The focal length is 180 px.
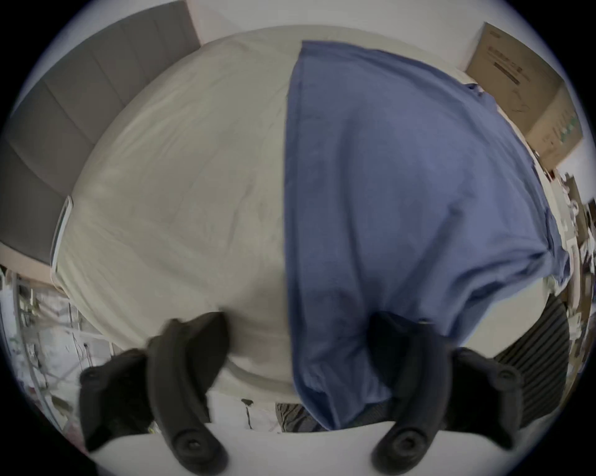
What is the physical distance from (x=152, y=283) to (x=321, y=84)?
0.251 metres

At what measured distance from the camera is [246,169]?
117 millimetres

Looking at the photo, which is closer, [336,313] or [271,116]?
[336,313]

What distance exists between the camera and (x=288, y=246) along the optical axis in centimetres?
10.2

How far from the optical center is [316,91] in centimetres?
14.5

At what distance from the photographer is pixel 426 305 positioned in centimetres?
9.7

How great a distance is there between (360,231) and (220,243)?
9.0 centimetres

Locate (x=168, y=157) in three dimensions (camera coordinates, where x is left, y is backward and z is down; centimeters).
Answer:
(12.7, -13.0, -7.9)

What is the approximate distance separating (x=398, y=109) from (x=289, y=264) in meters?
0.187

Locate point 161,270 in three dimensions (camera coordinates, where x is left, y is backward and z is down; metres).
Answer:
(0.099, -0.102, 0.023)

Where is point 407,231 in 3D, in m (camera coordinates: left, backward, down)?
(-0.078, -0.111, -0.005)

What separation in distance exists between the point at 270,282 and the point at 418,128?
193 mm

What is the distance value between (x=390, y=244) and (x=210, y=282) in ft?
0.394

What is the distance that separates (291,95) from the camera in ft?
0.454

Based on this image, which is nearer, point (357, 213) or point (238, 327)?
point (238, 327)

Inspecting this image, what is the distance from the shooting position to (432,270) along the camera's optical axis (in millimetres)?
103

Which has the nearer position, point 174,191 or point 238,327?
point 238,327

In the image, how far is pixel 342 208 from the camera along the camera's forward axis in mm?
112

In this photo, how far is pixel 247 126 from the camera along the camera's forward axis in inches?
5.10

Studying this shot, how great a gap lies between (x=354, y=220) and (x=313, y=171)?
4.6 cm

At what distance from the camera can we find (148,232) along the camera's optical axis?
10.9 cm
